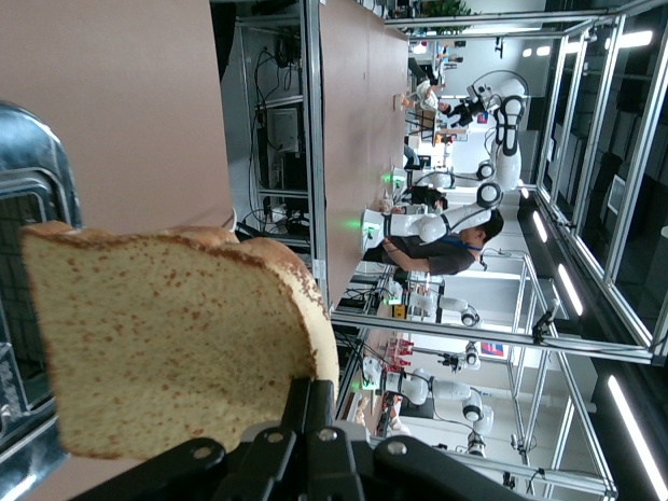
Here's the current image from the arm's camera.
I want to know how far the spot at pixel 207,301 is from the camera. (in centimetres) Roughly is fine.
16

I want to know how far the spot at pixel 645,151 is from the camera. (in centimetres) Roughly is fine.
156

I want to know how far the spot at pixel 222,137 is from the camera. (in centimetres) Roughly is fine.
77

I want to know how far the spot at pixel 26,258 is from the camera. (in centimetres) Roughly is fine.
17

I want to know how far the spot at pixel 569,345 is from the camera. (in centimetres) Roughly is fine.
150

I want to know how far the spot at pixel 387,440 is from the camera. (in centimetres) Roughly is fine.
11

